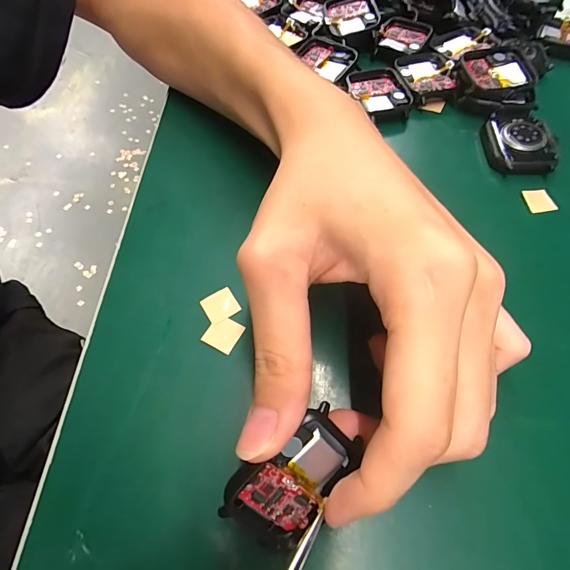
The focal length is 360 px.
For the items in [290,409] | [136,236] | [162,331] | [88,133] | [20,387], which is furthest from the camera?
[88,133]

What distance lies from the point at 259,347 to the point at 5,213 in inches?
53.62

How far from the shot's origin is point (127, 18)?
9.12 inches

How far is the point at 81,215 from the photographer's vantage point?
115.2 centimetres

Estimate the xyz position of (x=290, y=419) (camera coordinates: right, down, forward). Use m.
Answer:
(0.002, 0.042, 0.111)

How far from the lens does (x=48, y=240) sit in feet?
3.552

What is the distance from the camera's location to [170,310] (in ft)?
0.564

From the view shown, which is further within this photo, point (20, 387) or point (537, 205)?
point (20, 387)

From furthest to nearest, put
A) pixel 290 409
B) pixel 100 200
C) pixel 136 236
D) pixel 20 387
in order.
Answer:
pixel 100 200, pixel 20 387, pixel 136 236, pixel 290 409

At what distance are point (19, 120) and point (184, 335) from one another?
5.406 ft

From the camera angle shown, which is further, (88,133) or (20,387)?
(88,133)

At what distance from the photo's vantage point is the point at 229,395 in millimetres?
155

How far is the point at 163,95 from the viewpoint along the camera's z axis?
1359mm

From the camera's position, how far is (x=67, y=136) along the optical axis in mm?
1305

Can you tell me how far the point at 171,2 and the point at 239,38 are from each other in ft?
0.217

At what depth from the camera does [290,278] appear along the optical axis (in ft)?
0.395

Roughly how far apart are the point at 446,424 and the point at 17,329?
36.5cm

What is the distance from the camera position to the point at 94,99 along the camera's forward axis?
4.692ft

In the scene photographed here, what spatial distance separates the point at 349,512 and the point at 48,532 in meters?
0.110

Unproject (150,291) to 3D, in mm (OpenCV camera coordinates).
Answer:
(-67, 3, 178)

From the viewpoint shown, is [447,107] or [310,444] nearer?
[310,444]

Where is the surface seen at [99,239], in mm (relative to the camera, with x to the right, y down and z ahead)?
(-570, -139, 1105)

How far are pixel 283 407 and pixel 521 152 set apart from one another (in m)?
0.203
